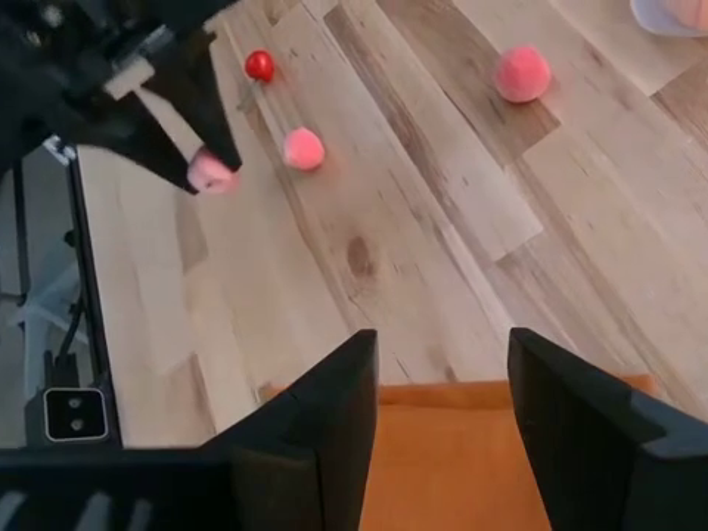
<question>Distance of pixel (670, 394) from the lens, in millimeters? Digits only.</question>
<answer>212</answer>
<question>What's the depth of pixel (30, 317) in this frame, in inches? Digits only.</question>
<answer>76.0</answer>
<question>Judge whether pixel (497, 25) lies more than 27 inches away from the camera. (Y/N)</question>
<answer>N</answer>
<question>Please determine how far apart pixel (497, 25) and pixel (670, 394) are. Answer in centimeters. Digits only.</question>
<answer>25.7</answer>
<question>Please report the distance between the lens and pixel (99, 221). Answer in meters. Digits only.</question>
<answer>0.514</answer>
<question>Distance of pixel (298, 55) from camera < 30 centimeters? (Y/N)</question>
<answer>N</answer>
